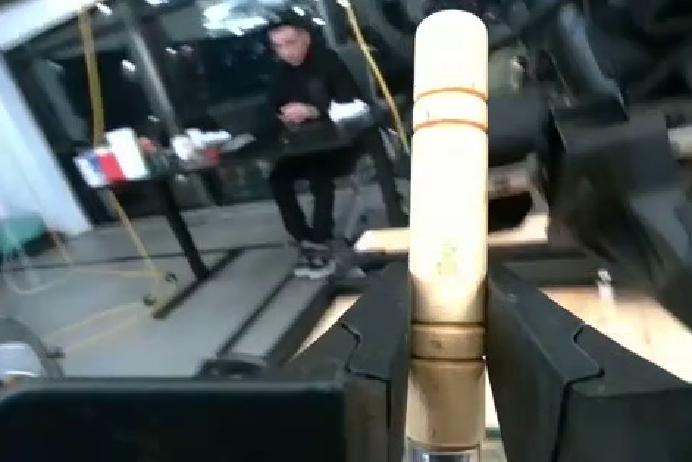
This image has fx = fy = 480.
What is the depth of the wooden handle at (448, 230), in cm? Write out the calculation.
Physical size ≈ 1.7 cm
Edge pixels: (410, 230), (485, 231)
Size in the image = √((485 − 410)² + (231 − 230)²) = 75 px
Depth = focal length × physical size ÷ size in the image = 480 × 1.7 ÷ 75 = 10.9 cm
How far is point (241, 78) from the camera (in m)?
3.598
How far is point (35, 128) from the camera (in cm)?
384.9
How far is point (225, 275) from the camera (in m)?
2.883
